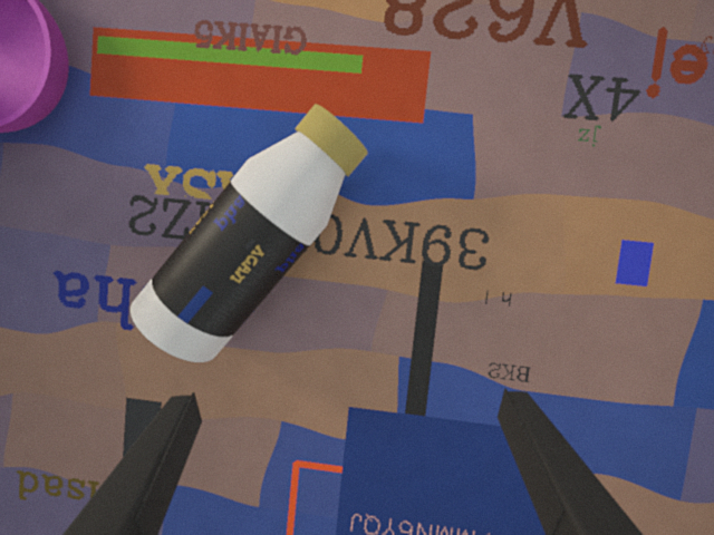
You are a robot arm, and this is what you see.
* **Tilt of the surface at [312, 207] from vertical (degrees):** 40°
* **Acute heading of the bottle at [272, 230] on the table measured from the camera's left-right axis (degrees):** 49°
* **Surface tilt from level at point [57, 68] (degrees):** 84°
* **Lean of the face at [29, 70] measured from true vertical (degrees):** 90°
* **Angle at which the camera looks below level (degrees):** 85°
